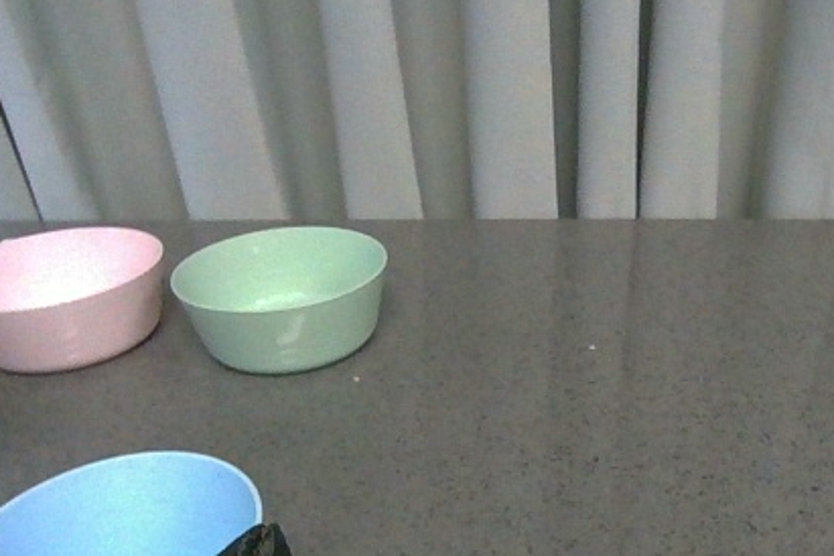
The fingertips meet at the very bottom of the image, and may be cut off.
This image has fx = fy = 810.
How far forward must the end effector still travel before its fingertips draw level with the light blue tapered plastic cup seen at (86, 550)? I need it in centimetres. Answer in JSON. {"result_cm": 9.9}
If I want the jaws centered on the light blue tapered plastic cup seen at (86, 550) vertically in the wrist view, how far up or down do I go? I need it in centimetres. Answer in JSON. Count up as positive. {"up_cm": -9.7}
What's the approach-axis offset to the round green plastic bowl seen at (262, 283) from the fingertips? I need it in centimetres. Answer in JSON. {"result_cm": 37.7}
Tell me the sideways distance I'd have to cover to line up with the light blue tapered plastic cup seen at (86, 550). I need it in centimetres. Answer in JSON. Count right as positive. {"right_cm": -13.7}
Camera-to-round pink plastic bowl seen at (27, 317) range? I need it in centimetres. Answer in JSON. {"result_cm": 40.4}
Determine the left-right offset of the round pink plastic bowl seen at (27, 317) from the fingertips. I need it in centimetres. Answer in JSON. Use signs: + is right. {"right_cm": -26.0}
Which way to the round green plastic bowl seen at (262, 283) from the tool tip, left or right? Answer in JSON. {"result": "left"}
